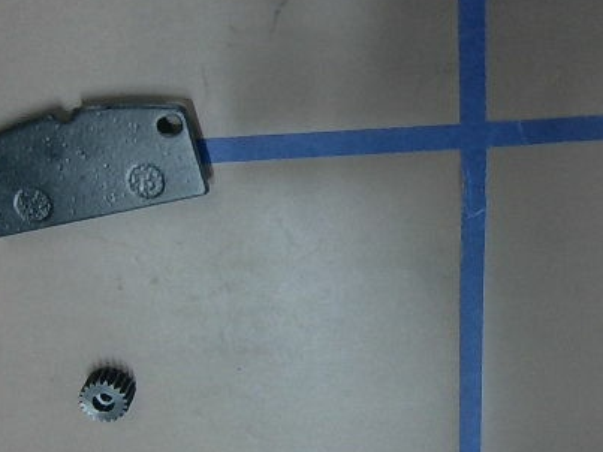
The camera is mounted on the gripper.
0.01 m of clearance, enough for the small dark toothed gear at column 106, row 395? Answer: no
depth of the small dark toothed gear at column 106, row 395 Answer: roughly 30.6 cm
